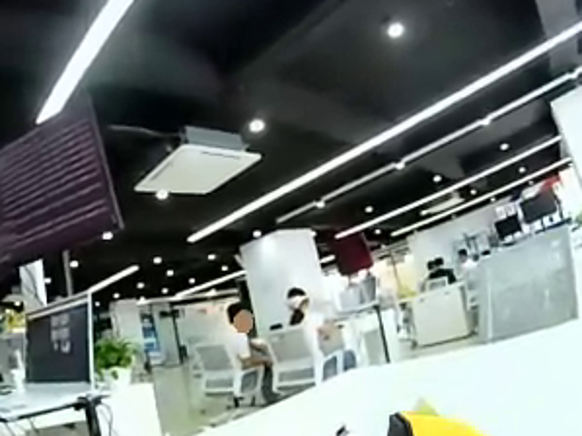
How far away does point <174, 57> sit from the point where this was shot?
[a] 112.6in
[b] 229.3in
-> a
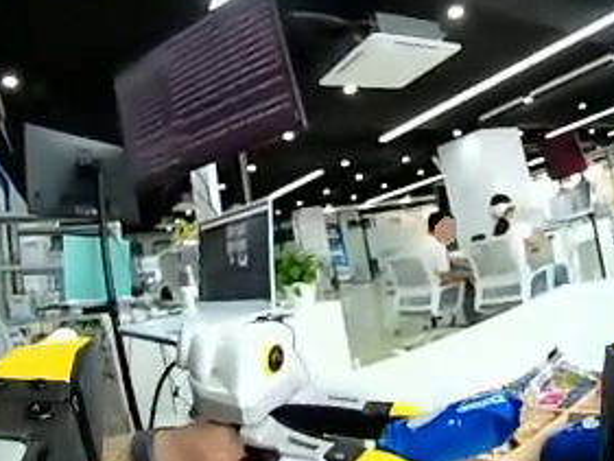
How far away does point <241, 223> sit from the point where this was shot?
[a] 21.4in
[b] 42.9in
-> b
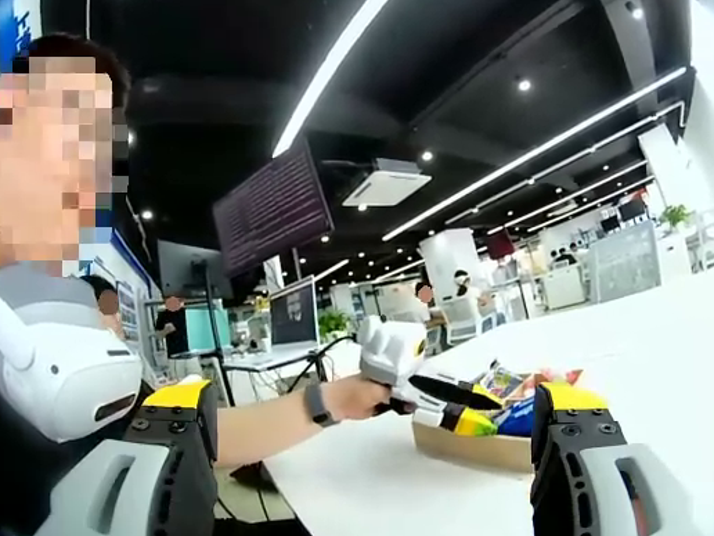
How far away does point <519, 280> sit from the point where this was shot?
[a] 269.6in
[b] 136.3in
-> b
